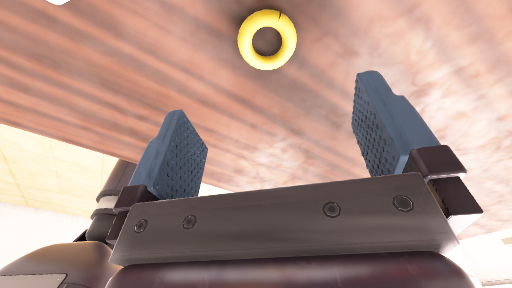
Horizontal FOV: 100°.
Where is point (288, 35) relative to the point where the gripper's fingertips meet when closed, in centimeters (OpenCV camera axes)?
(2.2, -8.5, 7.1)

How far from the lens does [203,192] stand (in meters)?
2.336

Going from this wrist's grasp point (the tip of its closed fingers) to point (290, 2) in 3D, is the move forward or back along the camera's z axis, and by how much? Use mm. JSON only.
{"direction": "forward", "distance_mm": 63}

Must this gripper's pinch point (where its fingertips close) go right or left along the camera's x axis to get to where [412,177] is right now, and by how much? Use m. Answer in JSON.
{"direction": "right", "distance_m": 0.035}

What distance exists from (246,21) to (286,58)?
52 mm

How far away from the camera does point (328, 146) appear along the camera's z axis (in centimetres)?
34.0

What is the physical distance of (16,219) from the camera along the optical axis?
2611 mm

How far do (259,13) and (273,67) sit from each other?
5.2 cm

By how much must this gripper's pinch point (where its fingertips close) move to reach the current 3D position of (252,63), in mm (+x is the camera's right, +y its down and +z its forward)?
(-12, -67, 94)

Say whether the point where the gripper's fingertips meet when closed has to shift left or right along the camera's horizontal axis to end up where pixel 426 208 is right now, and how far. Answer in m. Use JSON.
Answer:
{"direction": "right", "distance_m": 0.035}

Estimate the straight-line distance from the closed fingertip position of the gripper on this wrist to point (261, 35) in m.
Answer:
0.125

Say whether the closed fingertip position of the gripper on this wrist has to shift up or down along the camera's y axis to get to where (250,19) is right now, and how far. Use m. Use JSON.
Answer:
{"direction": "up", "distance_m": 0.096}

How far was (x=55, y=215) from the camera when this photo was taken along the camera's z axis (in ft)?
9.230

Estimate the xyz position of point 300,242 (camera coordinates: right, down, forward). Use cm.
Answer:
(1.2, 2.6, 5.6)

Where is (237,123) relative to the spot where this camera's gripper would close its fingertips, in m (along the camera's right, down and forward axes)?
(-0.034, -0.013, 0.177)

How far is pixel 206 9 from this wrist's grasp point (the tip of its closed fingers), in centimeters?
13.8

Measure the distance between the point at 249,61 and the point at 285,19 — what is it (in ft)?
0.168

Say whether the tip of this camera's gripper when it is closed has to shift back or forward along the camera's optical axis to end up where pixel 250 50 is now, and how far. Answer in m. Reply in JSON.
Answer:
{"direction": "forward", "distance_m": 0.085}

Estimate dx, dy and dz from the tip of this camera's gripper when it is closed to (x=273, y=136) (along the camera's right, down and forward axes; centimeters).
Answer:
(1.8, 0.5, 19.6)

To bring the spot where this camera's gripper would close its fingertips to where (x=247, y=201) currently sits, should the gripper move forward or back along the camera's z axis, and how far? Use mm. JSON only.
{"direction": "back", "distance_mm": 62}
